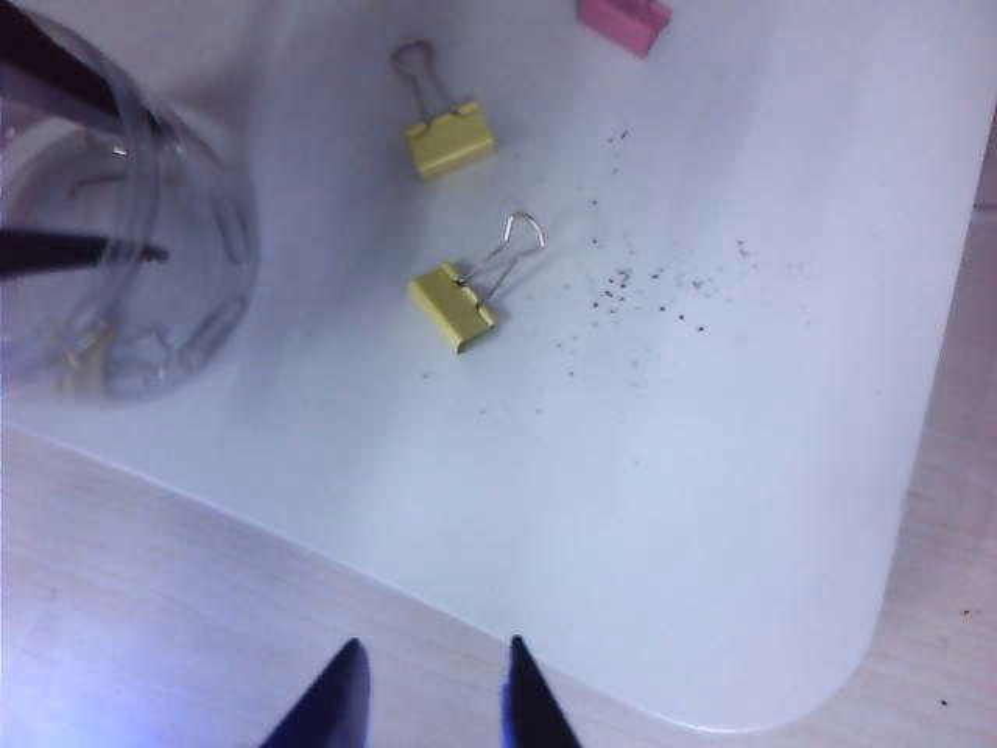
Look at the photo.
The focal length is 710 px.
[request] Estimate how far from the lens the box seen at 126,265 is. No need to be exact.
[reply] About 9 inches
[request] To get my fingers lined up with the box seen at 126,265, which way and how far do I move sideways? No need to be exact.
[reply] 5 inches to the left
